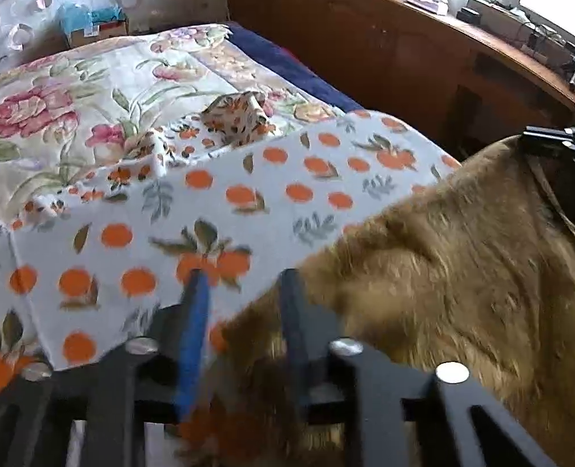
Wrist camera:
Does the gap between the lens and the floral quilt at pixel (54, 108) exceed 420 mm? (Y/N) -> Y.
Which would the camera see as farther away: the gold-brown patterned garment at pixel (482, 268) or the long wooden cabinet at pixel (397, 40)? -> The long wooden cabinet.
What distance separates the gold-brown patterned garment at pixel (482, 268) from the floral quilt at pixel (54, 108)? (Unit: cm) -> 93.2 cm.
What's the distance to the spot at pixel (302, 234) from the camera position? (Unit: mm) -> 233 mm.
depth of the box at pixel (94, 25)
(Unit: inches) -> 48.8 in.
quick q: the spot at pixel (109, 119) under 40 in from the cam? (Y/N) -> Y.
